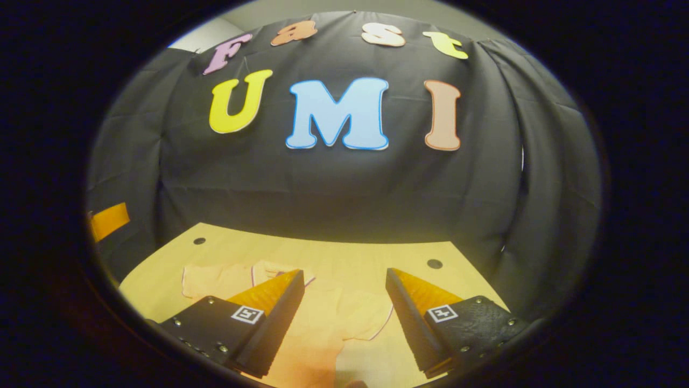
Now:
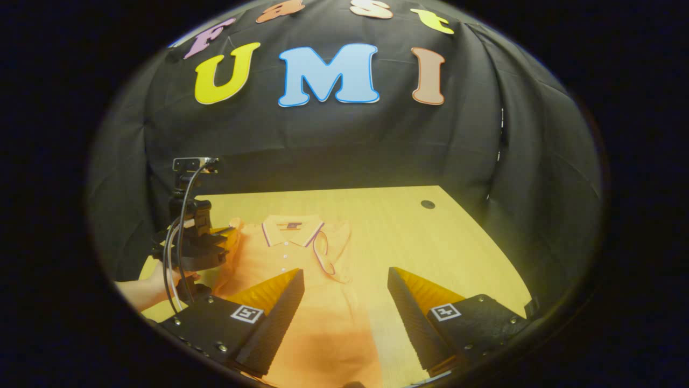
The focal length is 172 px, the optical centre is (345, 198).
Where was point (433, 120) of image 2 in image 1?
[447, 169]
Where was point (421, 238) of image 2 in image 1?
hidden
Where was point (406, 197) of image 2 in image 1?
[411, 256]
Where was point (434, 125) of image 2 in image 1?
[449, 174]
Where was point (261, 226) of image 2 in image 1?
[251, 269]
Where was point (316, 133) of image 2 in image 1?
[322, 180]
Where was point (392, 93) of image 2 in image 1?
[403, 137]
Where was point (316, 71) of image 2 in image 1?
[325, 110]
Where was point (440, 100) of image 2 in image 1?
[456, 144]
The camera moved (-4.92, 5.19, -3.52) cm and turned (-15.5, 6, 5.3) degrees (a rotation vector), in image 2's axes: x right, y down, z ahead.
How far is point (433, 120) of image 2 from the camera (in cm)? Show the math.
Match in image 1: (447, 169)
Lens distortion: too large to triangulate
Estimated depth ~ 54.6 cm
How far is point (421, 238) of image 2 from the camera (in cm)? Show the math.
Match in image 1: hidden, so can't triangulate
Estimated depth ~ 41.5 cm
